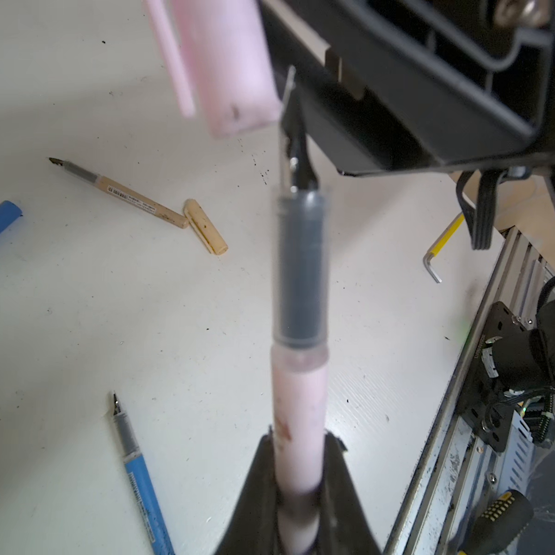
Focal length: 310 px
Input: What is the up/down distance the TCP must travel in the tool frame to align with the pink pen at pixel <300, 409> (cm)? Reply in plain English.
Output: In the gripper's frame, the pink pen at pixel <300, 409> sits relative to its pointing line, up or down, at 3.6 centimeters up.
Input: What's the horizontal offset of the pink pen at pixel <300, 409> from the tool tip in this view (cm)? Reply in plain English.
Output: The left-right offset of the pink pen at pixel <300, 409> with respect to the end effector is 0.1 centimeters to the right.
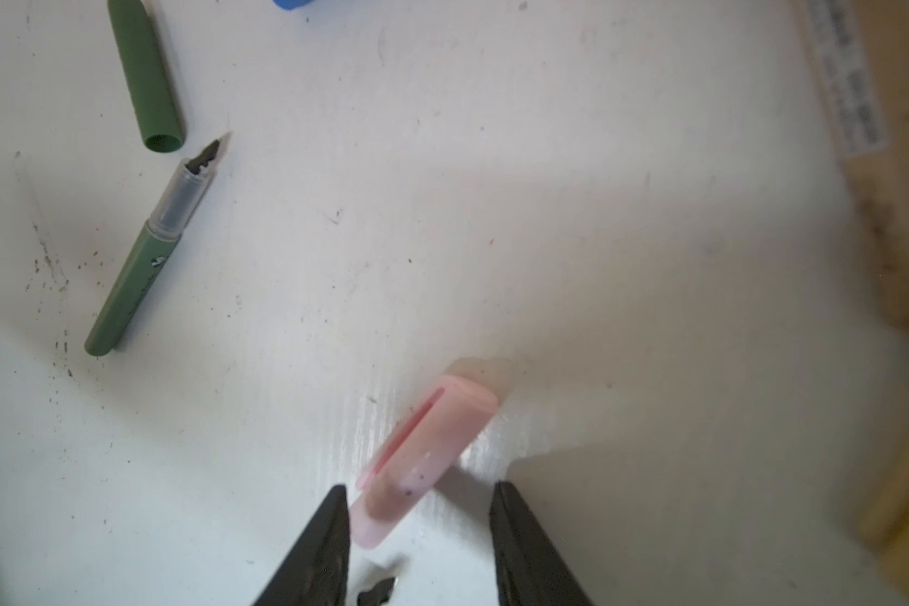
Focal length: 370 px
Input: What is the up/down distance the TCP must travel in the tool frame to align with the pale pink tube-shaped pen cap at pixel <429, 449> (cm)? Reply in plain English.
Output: In the gripper's frame, the pale pink tube-shaped pen cap at pixel <429, 449> sits relative to its pointing line, up or down, at 1.2 centimeters up.
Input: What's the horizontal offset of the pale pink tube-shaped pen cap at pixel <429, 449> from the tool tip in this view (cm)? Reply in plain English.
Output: The left-right offset of the pale pink tube-shaped pen cap at pixel <429, 449> with respect to the end effector is 0.3 centimeters to the right.
